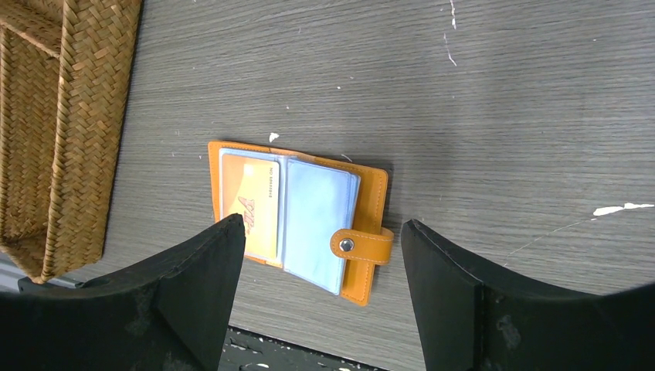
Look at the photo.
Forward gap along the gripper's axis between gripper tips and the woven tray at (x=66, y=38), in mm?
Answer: 166 mm
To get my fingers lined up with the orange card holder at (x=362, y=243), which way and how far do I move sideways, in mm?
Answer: Right by 25 mm
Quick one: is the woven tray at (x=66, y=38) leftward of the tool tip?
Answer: Yes
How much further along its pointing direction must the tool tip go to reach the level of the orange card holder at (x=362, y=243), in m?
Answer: 0.028 m
